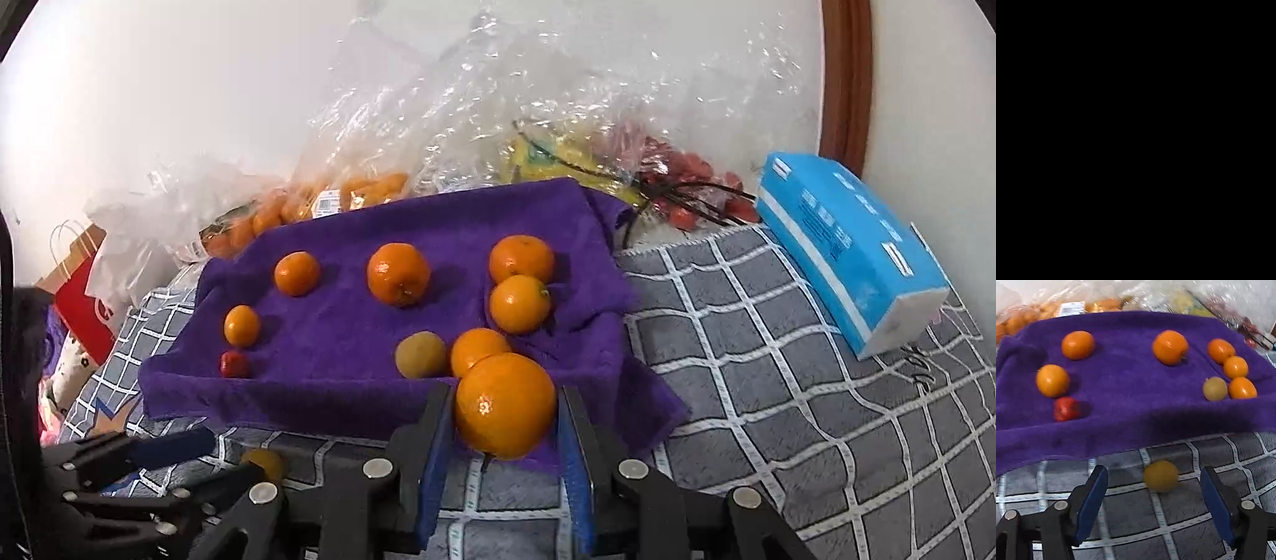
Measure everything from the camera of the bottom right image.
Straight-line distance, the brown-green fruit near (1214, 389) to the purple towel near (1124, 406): 10 centimetres.
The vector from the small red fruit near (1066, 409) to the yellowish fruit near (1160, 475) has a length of 9 centimetres.
